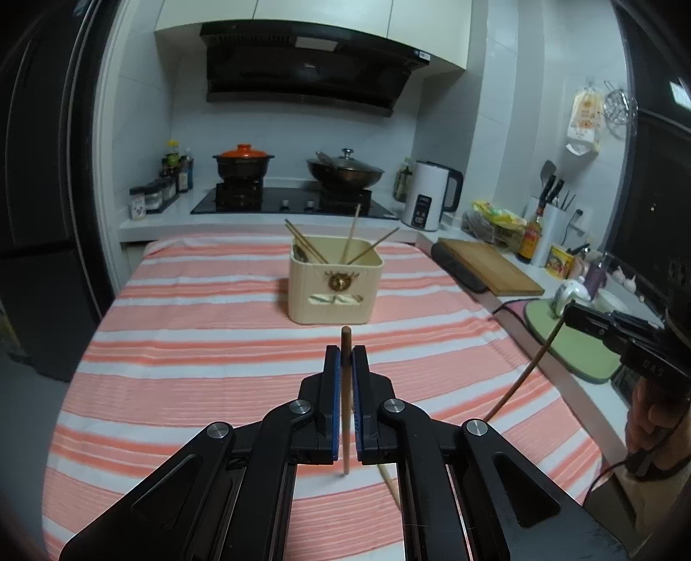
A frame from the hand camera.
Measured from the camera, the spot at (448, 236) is 36.0 in away.
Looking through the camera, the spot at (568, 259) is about 28.6 in away.
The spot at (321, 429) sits 2.9 in from the camera.
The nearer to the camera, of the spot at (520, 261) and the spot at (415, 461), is the spot at (415, 461).
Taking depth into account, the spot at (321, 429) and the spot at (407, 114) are 59.9 in apart.
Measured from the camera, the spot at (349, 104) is 43.6 in away.
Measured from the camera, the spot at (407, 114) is 47.0 in away.
